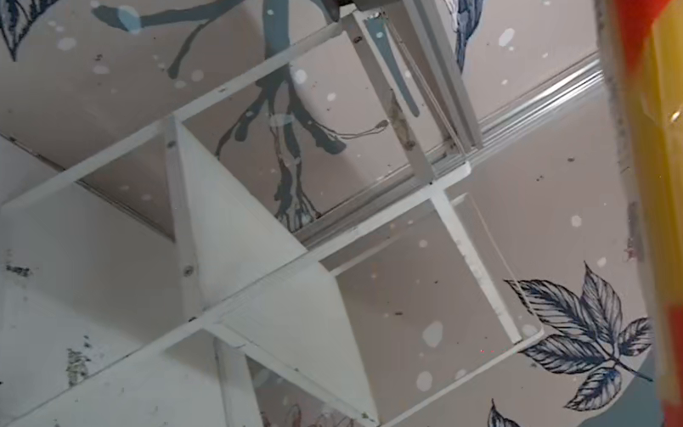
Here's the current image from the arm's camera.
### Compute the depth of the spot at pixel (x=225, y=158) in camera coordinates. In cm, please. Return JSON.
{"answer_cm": 79.5}

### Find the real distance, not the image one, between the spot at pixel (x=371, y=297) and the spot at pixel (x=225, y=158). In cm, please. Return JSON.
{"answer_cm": 26.9}

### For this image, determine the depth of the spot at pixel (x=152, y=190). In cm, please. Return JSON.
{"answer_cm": 78.4}

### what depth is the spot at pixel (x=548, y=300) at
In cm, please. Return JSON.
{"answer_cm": 73.2}

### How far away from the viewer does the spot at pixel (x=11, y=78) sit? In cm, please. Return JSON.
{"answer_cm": 63.7}

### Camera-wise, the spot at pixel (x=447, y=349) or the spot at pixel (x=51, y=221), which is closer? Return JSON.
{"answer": "spot at pixel (x=51, y=221)"}

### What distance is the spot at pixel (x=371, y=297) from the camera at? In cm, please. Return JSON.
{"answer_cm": 85.9}

